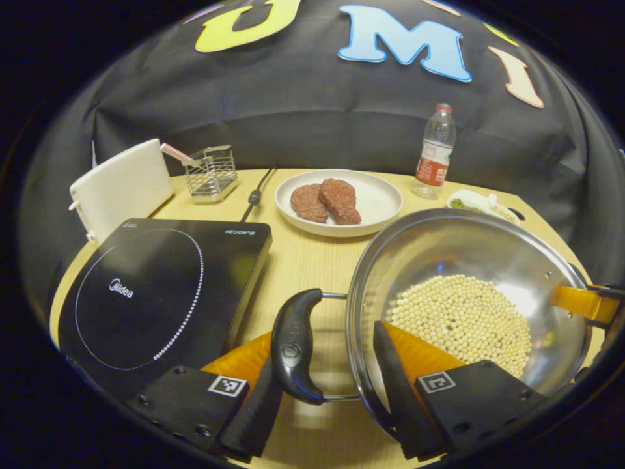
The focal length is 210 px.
Looking at this photo, what's the depth of the black induction cooktop near 159,293, in mm? A rough figure will do. Don't use digits.
Answer:
one hundred fifty-two millimetres
Depth estimate for the spot at pixel 244,195, please. Measure in mm. A rough figure will do. Don't use digits.
Answer:
four hundred sixteen millimetres
Find the distance between the pot near 465,260 and the camera. Measure in mm. A rough figure will do. Don't use digits.
Answer:
two hundred nine millimetres
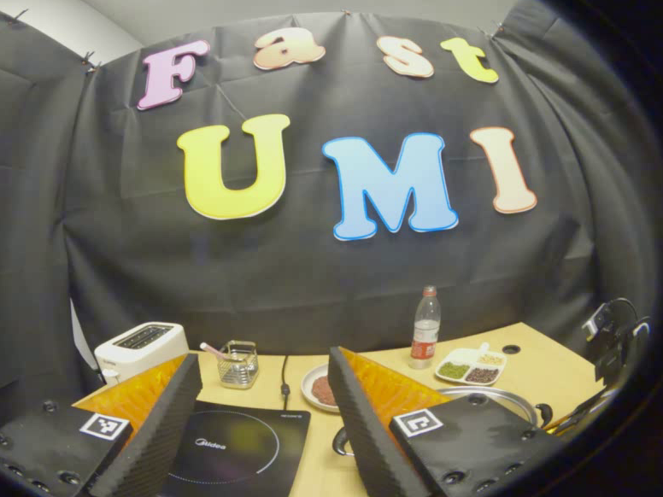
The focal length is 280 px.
Looking at this photo, what's the depth of the spot at pixel 348,115, in mm? A rough figure will do. Don't use digits.
Answer:
seven hundred thirty-four millimetres
Depth estimate for the spot at pixel 81,216, please. Measure in mm. A rough figure will do. Don't use digits.
Answer:
six hundred fifty-three millimetres
Find the distance between the spot at pixel 43,127 and the camera. Measure in mm. A rough figure will do. Don't use digits.
Answer:
four hundred sixty-one millimetres
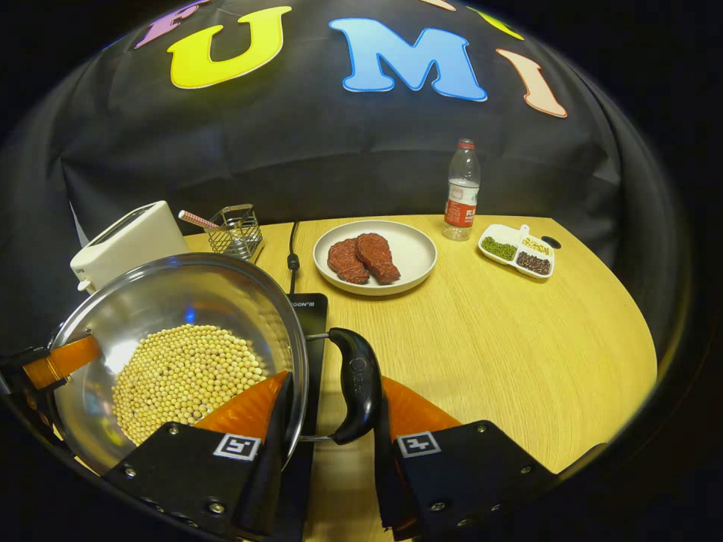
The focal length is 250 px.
Looking at this photo, what's the depth of the spot at pixel 288,444, in mm? A rough figure will do. Don't use digits.
Answer:
seventy-two millimetres
Depth estimate for the dark induction cooktop near 310,326, please. Measure in mm. A rough figure will do. Don't use digits.
Answer:
two hundred thirty-eight millimetres
Find the distance between the spot at pixel 160,253 and the camera. Measure in mm. A rough figure will do. Don't use digits.
Answer:
three hundred one millimetres
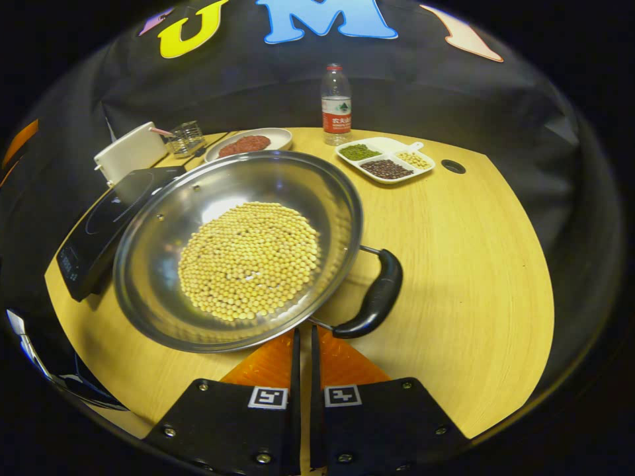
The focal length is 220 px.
Looking at this photo, what's the depth of the table near 472,277, in mm? A rough figure will do. Don't use digits.
Answer:
one hundred ninety-three millimetres
Depth estimate for the divided tray near 385,158, please. Measure in mm. A rough figure will do. Don't use digits.
Answer:
three hundred forty-seven millimetres
Find the distance between the plate near 274,137 and the camera. Measure in mm. A rough figure will do. Don't use digits.
Answer:
four hundred sixty-three millimetres
